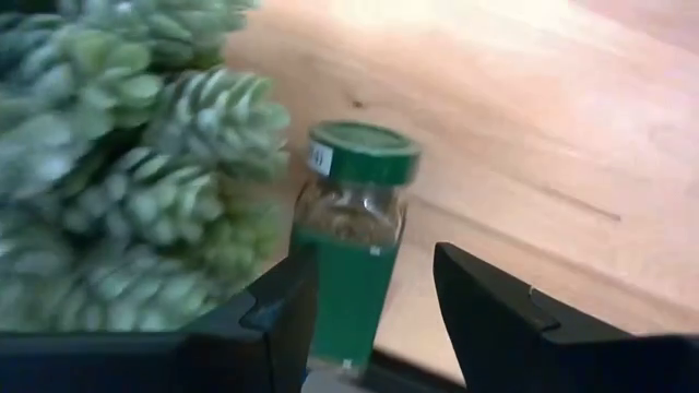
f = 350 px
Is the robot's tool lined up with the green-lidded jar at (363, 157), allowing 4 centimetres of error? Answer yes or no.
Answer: Yes
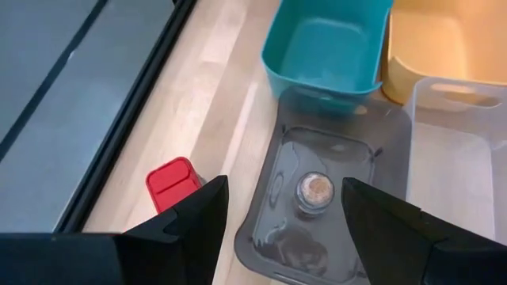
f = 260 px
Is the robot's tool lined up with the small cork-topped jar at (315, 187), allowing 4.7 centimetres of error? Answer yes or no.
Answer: No
